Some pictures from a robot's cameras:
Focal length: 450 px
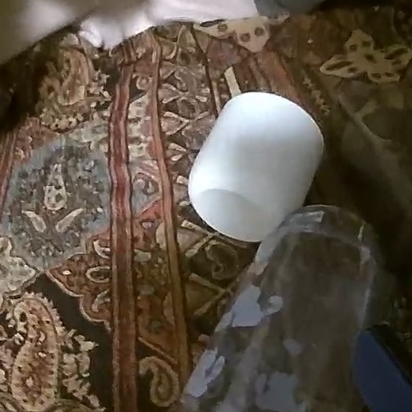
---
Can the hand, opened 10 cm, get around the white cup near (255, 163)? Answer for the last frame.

Yes.

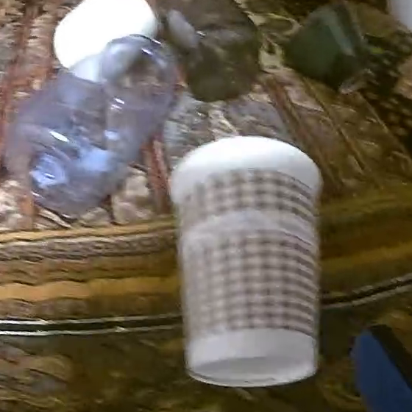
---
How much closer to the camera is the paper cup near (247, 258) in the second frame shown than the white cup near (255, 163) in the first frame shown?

6.0 cm.

